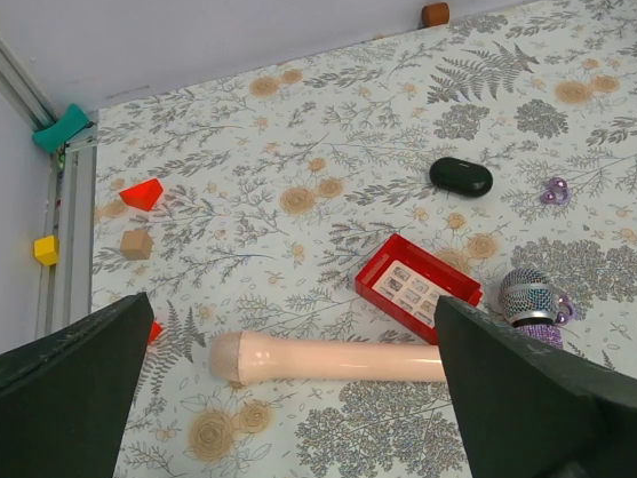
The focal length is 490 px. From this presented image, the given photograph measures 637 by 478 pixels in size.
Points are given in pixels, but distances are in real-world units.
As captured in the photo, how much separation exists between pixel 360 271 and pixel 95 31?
456 mm

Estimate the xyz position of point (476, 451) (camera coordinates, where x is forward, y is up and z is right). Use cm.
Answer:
(11.3, -4.9, 3.6)

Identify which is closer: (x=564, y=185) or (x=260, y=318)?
(x=260, y=318)

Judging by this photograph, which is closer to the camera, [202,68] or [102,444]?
[102,444]

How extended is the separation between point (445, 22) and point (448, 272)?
41.0 centimetres

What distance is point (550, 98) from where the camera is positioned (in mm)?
605

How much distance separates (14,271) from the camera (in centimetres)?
55.1

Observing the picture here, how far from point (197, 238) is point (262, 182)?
4.03 inches

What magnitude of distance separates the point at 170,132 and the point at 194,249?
0.636 ft

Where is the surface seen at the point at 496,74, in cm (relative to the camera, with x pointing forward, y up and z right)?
(63.5, 20.8, 22.6)

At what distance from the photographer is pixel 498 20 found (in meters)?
0.691

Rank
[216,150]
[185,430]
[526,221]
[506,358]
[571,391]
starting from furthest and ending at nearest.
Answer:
[216,150] > [526,221] > [185,430] > [506,358] > [571,391]

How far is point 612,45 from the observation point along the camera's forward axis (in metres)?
0.641

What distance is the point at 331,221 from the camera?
54.4cm

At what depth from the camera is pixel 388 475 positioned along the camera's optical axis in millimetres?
406

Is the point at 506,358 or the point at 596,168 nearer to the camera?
the point at 506,358

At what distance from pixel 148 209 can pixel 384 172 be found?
11.12 inches

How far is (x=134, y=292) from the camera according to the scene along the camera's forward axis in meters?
0.522

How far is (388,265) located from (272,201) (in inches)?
6.13

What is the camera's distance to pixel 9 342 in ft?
1.681

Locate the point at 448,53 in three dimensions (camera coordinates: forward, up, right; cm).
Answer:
(66.7, 24.8, 17.4)

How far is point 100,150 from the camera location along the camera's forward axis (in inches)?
25.30

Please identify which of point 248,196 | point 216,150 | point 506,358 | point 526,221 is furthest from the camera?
point 216,150
